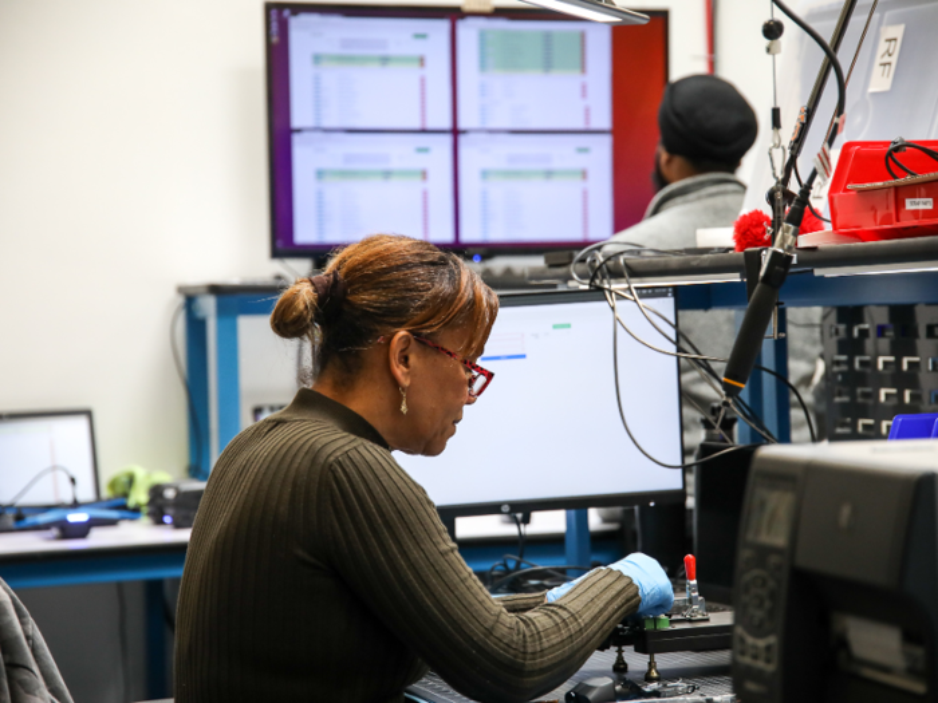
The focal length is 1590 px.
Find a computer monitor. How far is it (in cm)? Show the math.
Position in the image: (564, 414)
Edges: (436, 502), (674, 320)
Size in the image = √((674 − 436)² + (502 − 320)²) = 300 px
Real size ≈ 39.4 cm
Distance from the camera = focal length × real size / size in the image = 1590 × 39.4 / 300 = 208.8 cm
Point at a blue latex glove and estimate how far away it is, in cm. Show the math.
Position in the image: (641, 579)
Edges: (548, 591), (670, 585)
Size in the image = √((670 − 548)² + (591 − 585)²) = 122 px
Real size ≈ 13.5 cm
Distance from the camera = focal length × real size / size in the image = 1590 × 13.5 / 122 = 175.9 cm
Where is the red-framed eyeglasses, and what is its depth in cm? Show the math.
Position in the image: (473, 370)
Edges: (381, 336), (488, 383)
Size in the image = √((488 − 381)² + (383 − 336)²) = 117 px
Real size ≈ 13.1 cm
Distance from the camera = focal length × real size / size in the image = 1590 × 13.1 / 117 = 178.0 cm
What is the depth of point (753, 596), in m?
1.205
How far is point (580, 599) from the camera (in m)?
1.713
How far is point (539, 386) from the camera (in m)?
2.086
